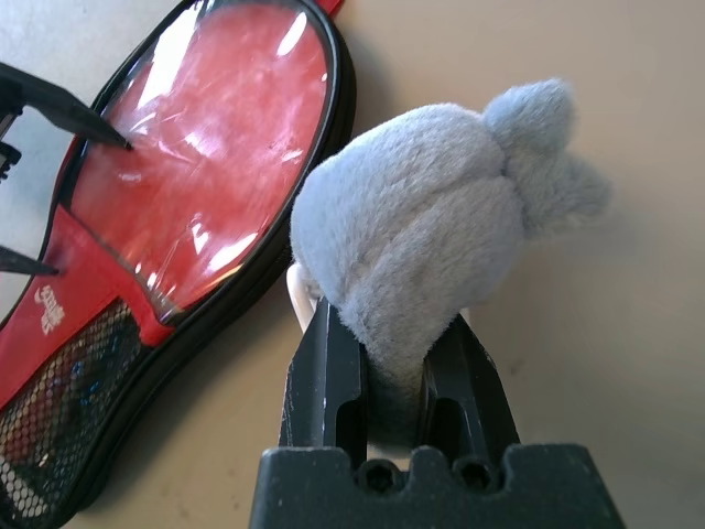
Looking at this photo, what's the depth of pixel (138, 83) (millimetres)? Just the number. 258
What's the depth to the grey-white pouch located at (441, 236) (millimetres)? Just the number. 89
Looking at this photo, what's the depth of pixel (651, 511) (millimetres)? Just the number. 130
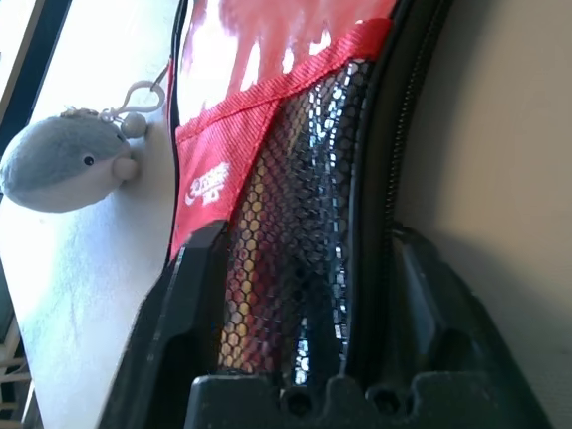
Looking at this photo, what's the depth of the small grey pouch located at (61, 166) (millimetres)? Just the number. 240
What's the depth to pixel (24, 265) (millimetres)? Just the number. 429
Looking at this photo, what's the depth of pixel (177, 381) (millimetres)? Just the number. 74
